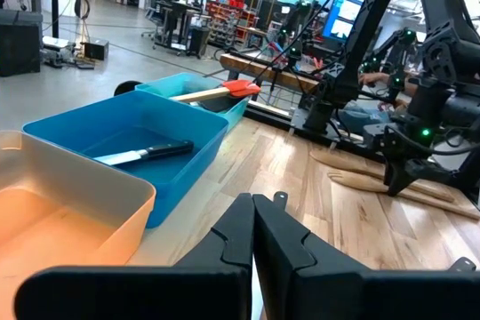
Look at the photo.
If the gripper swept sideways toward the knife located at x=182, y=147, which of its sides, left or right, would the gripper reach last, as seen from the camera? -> left
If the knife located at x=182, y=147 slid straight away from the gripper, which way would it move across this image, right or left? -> left
